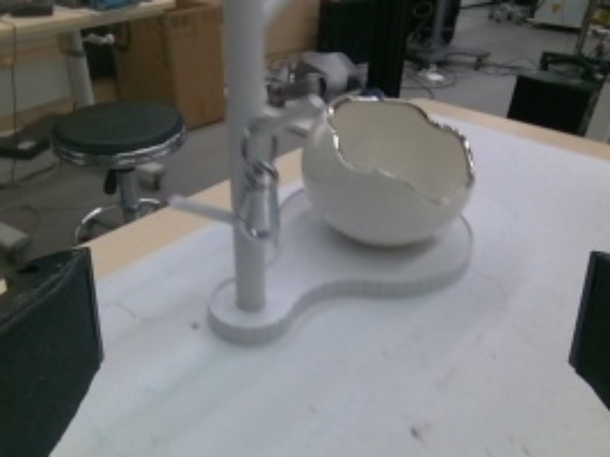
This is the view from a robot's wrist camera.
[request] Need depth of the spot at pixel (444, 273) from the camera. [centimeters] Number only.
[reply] 37.8
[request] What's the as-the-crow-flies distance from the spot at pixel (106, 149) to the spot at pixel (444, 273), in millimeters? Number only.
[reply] 875
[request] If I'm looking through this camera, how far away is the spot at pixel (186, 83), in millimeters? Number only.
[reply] 2155
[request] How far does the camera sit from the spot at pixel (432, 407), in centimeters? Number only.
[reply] 28.5
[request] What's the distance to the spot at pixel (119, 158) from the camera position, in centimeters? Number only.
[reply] 104.5
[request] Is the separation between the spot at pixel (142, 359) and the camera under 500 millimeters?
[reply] Yes.
